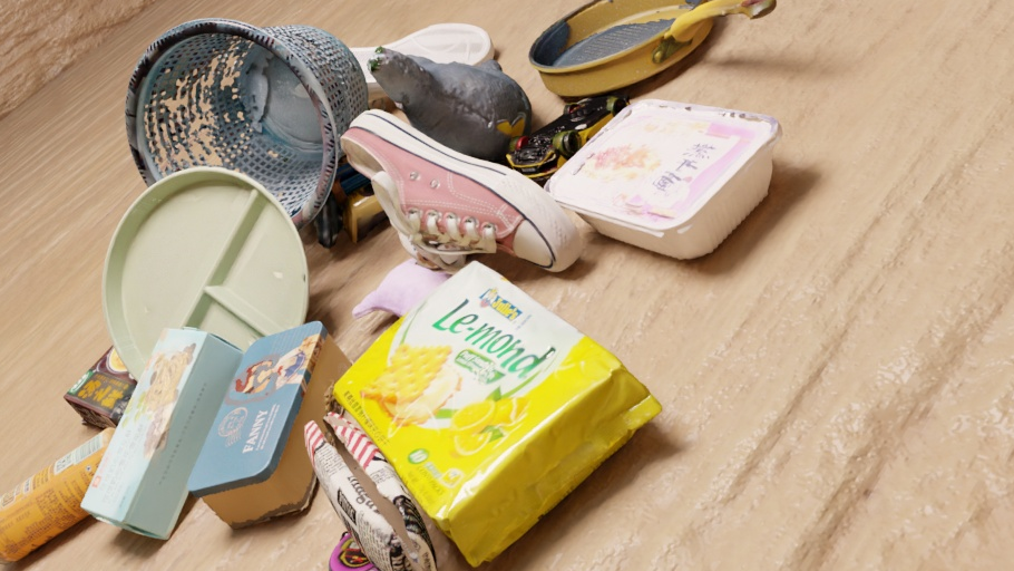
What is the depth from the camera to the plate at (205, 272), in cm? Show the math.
Opposite edges: (258, 182), (134, 377)
True size across the view ≈ 22.1 cm
Size in the image = √((258 - 134)² + (377 - 182)²) = 231 px
Focal length ≈ 1020 px
Distance = focal length · true size / size in the image = 1020 · 22.1 / 231 = 97.6 cm
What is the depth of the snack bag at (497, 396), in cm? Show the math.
Opposite edges: (422, 510), (605, 348)
True size across the view ≈ 17.4 cm
Size in the image = √((605 - 422)² + (510 - 348)²) = 244 px
Distance = focal length · true size / size in the image = 1020 · 17.4 / 244 = 72.7 cm
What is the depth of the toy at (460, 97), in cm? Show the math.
Opposite edges: (369, 71), (532, 112)
True size across the view ≈ 16.8 cm
Size in the image = √((532 - 369)² + (112 - 71)²) = 168 px
Distance = focal length · true size / size in the image = 1020 · 16.8 / 168 = 102.0 cm
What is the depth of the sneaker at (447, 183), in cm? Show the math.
Opposite edges: (341, 147), (579, 258)
True size across the view ≈ 22.5 cm
Size in the image = √((579 - 341)² + (258 - 147)²) = 263 px
Distance = focal length · true size / size in the image = 1020 · 22.5 / 263 = 87.3 cm
